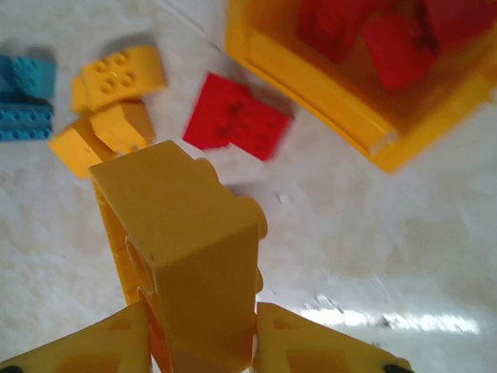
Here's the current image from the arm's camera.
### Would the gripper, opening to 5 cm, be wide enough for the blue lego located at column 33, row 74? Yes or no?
yes

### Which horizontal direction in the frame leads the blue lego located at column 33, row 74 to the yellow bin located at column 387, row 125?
right

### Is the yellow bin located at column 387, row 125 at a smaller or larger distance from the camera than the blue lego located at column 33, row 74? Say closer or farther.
closer

